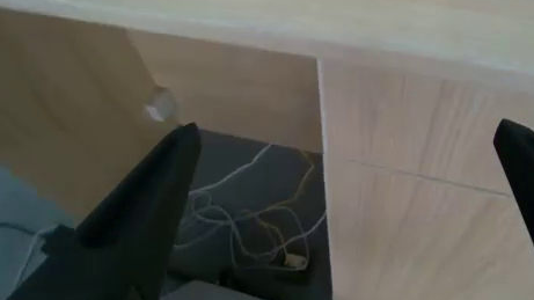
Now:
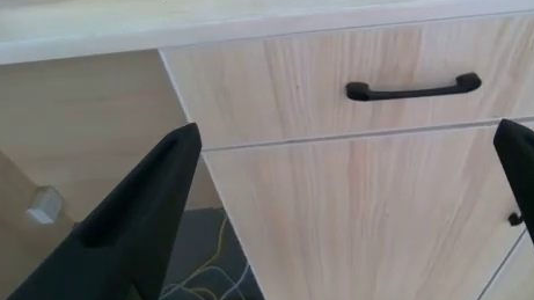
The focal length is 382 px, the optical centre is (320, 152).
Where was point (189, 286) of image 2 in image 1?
[262, 218]
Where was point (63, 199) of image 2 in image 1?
[175, 103]
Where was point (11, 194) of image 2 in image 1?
[135, 89]
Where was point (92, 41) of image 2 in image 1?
[249, 31]
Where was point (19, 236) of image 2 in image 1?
[134, 128]
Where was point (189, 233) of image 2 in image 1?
[274, 169]
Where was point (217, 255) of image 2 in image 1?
[294, 199]
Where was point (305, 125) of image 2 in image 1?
[446, 165]
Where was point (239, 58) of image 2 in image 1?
[405, 90]
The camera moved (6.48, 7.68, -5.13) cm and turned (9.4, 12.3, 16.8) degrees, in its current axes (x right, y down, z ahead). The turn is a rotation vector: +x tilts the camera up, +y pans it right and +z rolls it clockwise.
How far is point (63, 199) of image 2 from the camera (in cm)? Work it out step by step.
Same point in image 1: (175, 103)
Lens distortion: small
Corrected for the turn = (175, 103) rotated by (-9.4, -12.3, -16.8) degrees = (72, 225)
Parallax in y = 225 - 199 = 26 px
Pixels from centre = 225 - 152 = 73 px
Depth = (focal length * move down - pixels from centre * move ahead) / parallax = (382 * 7.68 - 73 * (-5.13)) / 26 = (2933.76 - (-374.49)) / 26 = 3308.25 / 26 = 127.2 cm
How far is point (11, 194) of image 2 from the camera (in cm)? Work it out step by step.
Same point in image 1: (135, 89)
Lens distortion: small
Corrected for the turn = (135, 89) rotated by (-9.4, -12.3, -16.8) degrees = (19, 224)
Parallax in y = 224 - 194 = 30 px
Pixels from centre = 224 - 152 = 72 px
Depth = (focal length * move down - pixels from centre * move ahead) / parallax = (382 * 7.68 - 72 * (-5.13)) / 30 = (2933.76 - (-369.36)) / 30 = 3303.12 / 30 = 110.1 cm
